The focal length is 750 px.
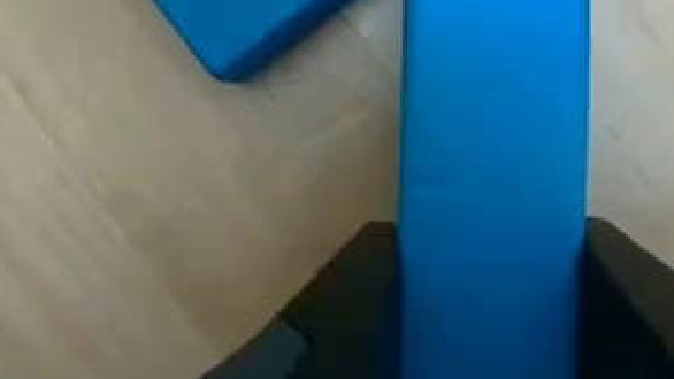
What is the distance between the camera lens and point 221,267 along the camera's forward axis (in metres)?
0.111

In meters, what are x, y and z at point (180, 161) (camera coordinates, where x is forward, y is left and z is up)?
(0.109, 0.022, 0.004)

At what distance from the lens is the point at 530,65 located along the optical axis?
87 millimetres

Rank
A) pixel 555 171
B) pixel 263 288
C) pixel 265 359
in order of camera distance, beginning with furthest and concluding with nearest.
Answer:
pixel 263 288 → pixel 555 171 → pixel 265 359

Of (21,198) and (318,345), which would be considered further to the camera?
(21,198)

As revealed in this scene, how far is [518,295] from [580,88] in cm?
2.6

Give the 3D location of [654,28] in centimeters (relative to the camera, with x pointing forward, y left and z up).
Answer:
(9.8, -4.4, 2.2)

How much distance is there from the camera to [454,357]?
9.1 centimetres

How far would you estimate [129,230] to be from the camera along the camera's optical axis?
0.366 ft

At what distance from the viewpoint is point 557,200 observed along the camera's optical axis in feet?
0.292

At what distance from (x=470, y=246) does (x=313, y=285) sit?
0.020 m

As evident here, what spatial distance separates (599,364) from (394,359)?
0.023 m

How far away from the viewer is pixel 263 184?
0.355ft

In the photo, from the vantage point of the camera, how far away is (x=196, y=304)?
0.367 ft

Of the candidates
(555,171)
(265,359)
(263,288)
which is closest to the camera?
(265,359)

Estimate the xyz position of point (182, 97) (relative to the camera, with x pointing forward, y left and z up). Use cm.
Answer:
(10.8, 2.2, 1.3)

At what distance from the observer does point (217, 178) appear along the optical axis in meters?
0.109

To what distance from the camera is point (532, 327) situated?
91 millimetres

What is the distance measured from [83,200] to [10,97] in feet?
0.060

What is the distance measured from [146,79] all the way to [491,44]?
0.050 metres

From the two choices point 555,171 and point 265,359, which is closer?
point 265,359

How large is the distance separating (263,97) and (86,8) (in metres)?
0.028
